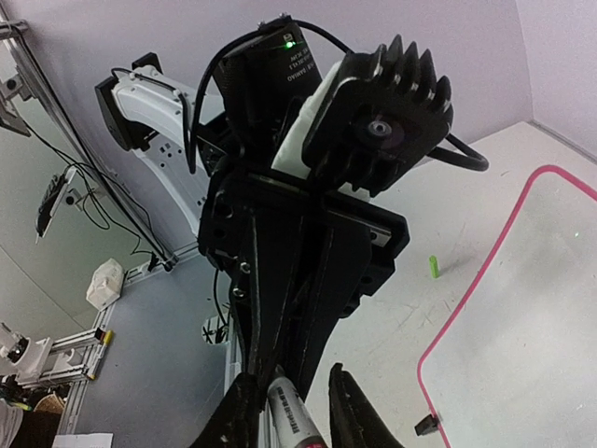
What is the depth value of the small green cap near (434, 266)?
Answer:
about 44.4 centimetres
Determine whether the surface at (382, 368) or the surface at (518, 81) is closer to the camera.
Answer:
the surface at (382, 368)
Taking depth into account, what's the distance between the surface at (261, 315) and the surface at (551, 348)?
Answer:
about 22.2 centimetres
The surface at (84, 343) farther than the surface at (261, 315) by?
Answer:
about 60.1 centimetres
